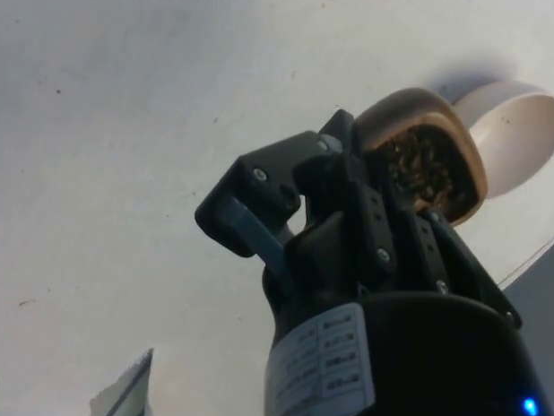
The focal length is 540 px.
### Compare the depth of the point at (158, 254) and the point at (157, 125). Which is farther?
point at (158, 254)

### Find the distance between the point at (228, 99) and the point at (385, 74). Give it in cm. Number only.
13.4

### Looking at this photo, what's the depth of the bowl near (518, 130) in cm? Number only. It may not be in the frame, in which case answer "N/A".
52.3

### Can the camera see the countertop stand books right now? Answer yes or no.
no

